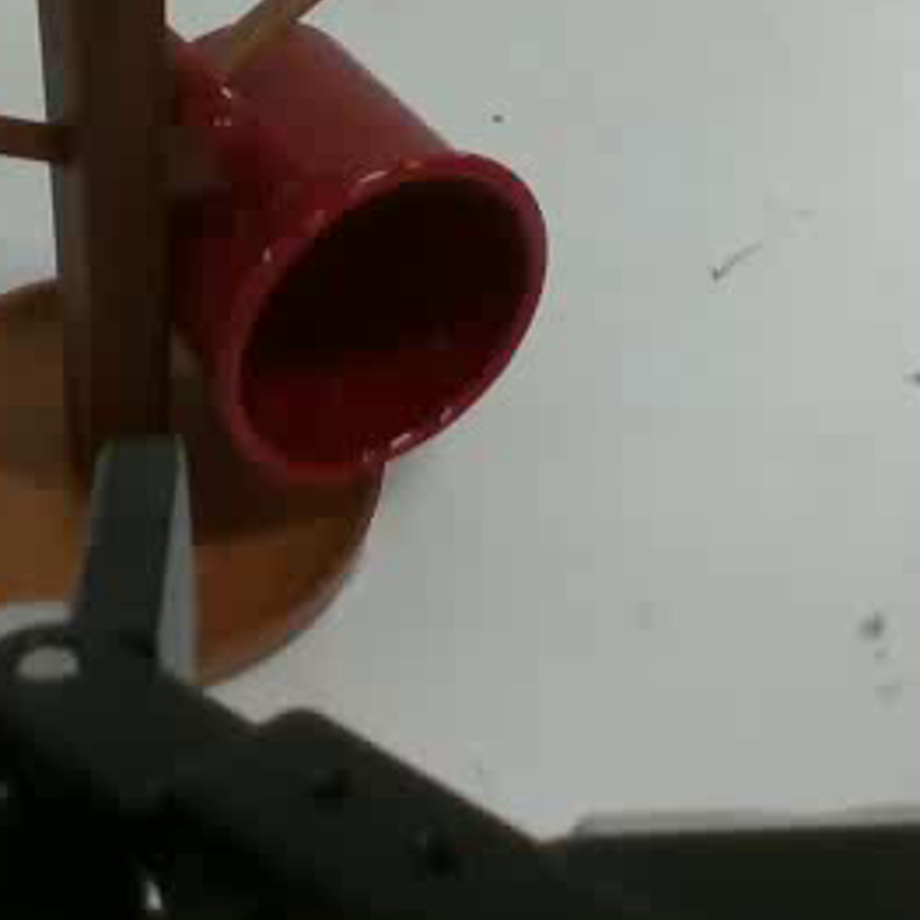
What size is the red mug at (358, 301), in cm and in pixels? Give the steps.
Physical size ≈ 10.9 cm
Endpoints: (358, 64), (358, 473)
Size in the image = 473 − 64 = 409 px
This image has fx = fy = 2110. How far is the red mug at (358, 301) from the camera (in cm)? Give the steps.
Distance = focal length × physical size / size in the image = 2110 × 10.9 / 409 = 56.2 cm
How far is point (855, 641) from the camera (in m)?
0.58
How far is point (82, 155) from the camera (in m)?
0.50
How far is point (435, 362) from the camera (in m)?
0.58
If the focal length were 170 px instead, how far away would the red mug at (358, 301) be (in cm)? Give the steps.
Distance = focal length × physical size / size in the image = 170 × 10.9 / 409 = 4.5 cm
